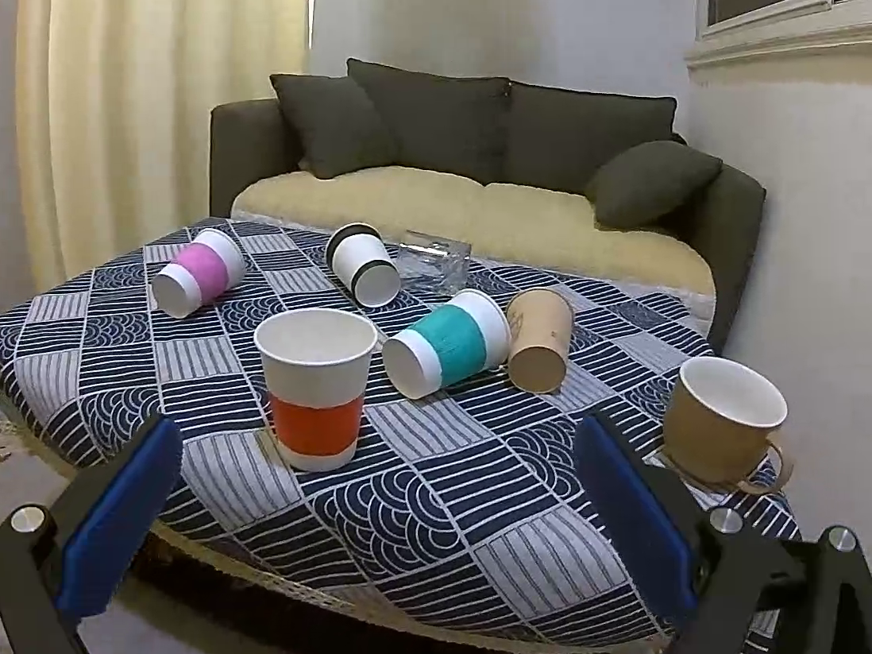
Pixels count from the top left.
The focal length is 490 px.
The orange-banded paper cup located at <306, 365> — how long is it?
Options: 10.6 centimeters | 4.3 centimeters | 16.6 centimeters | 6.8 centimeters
10.6 centimeters
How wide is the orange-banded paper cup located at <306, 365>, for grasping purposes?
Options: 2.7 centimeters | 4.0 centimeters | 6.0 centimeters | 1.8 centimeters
6.0 centimeters
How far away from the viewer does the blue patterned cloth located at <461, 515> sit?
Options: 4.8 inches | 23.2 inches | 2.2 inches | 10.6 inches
10.6 inches
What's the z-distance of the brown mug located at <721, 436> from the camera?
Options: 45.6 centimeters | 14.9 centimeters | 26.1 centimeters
26.1 centimeters
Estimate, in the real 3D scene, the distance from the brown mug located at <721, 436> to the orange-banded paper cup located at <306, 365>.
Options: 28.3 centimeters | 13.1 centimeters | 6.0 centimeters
28.3 centimeters
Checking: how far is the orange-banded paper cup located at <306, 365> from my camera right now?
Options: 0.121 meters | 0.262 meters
0.262 meters
